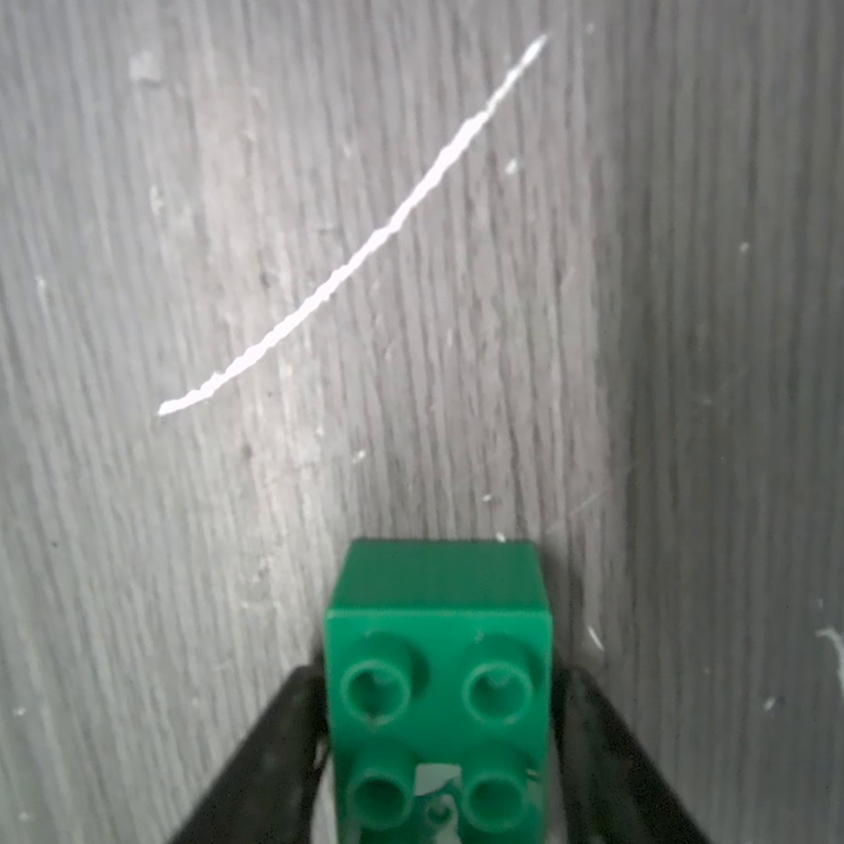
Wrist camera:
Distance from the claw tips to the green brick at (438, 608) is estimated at 0.030 metres.
